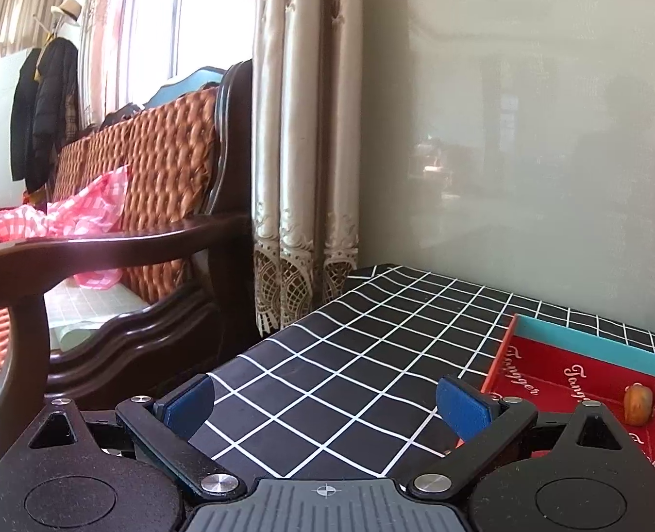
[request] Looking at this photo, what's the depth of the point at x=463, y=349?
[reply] 34.1 cm
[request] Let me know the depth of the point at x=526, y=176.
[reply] 47.1 cm
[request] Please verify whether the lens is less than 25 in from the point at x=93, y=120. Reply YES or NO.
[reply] NO
